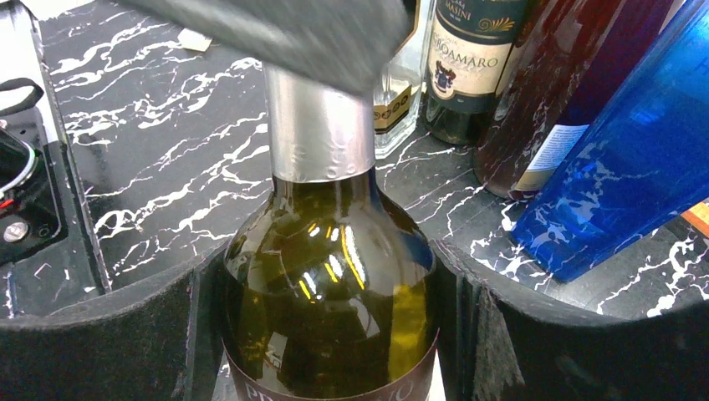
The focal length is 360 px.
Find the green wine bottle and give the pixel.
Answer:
(330, 251)

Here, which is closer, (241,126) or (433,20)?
(433,20)

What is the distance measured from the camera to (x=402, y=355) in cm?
9.8

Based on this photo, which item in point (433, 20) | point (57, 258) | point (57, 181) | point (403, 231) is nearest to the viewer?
point (403, 231)

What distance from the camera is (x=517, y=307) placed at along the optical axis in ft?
0.25

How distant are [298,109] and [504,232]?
263 mm

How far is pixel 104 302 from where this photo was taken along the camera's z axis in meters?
0.08

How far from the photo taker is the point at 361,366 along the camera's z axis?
92 millimetres

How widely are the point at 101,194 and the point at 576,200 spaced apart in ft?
1.32

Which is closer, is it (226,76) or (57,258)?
(57,258)

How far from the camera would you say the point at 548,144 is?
0.24 m

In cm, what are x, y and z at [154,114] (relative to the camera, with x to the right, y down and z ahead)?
(-21.9, -9.7, 39.2)

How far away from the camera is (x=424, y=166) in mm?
342

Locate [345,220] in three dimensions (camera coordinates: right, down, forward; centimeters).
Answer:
(-0.3, 0.4, 9.7)

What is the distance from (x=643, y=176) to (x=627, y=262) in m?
0.14

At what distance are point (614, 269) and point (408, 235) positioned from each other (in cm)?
26.3

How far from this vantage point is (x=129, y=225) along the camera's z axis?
327 millimetres

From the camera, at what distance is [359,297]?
0.306 ft
